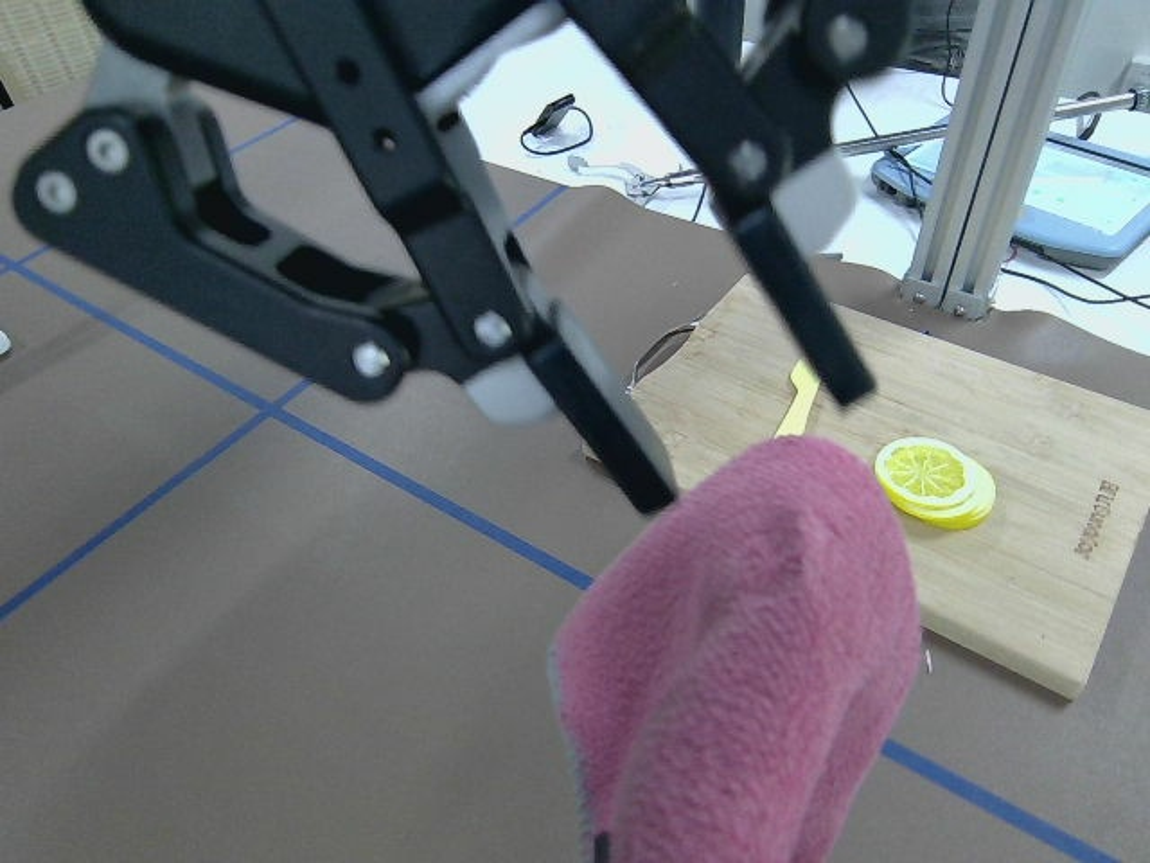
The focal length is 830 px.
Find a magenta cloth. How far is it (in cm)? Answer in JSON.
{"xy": [732, 669], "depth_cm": 15.2}
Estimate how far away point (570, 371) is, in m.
0.132
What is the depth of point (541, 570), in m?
0.525
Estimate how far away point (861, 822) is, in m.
0.405
